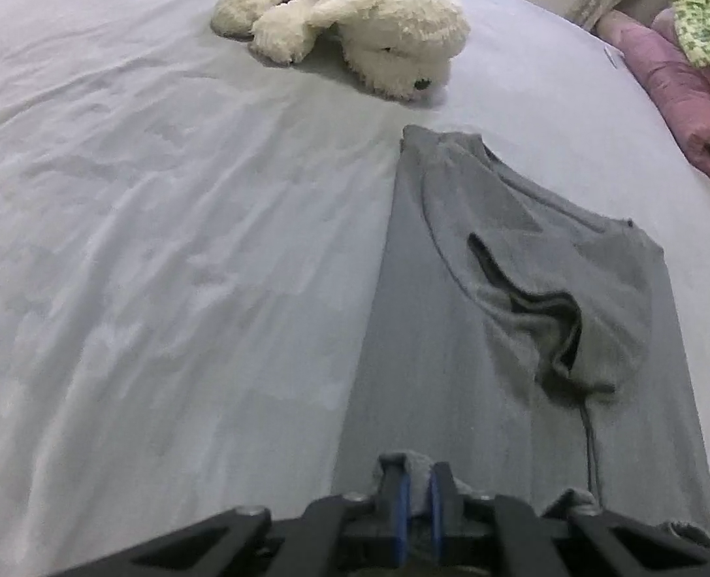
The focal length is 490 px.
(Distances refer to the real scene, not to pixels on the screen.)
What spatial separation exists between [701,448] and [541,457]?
153 millimetres

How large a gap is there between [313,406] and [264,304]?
64 millimetres

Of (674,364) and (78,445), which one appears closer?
(78,445)

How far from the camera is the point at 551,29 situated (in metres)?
1.00

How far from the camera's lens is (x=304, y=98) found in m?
0.42

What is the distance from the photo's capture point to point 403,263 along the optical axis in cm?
31.0

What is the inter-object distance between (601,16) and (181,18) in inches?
76.83

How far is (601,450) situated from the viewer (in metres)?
0.26

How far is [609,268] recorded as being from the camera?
37.8 centimetres

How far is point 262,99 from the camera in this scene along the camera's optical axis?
1.306 feet

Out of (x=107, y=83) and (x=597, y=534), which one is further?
(x=107, y=83)

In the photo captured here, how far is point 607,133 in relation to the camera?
2.062 feet

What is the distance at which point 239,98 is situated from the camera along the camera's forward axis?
1.280 ft

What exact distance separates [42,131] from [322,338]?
10.68 inches

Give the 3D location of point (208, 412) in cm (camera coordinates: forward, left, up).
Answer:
(21.7, 6.9, -5.5)

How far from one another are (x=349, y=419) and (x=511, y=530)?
15.5 centimetres

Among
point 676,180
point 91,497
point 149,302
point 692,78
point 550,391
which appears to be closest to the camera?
point 91,497

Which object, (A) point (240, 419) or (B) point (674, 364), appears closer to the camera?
(A) point (240, 419)

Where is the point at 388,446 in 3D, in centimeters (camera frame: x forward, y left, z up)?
(22.6, -1.5, -7.5)

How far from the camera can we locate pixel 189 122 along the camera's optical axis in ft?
1.16

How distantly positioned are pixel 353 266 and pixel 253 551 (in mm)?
233

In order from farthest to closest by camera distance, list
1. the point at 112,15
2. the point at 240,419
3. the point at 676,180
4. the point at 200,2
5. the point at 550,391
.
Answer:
the point at 676,180 > the point at 200,2 > the point at 112,15 > the point at 550,391 > the point at 240,419

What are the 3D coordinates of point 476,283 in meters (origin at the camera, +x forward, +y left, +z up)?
(0.311, -0.078, 0.004)
